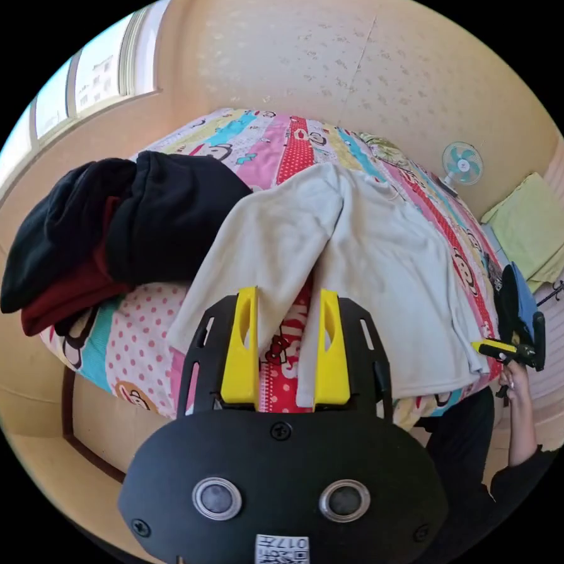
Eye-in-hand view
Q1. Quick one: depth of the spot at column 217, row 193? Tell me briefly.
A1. Depth: 9.6 inches.

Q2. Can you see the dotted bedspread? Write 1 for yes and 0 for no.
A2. 1

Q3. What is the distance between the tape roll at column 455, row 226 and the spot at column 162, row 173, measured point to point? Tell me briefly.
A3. I don't see any tape roll in this image.

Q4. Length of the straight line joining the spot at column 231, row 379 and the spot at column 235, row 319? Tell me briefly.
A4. They're about 1.3 inches apart.

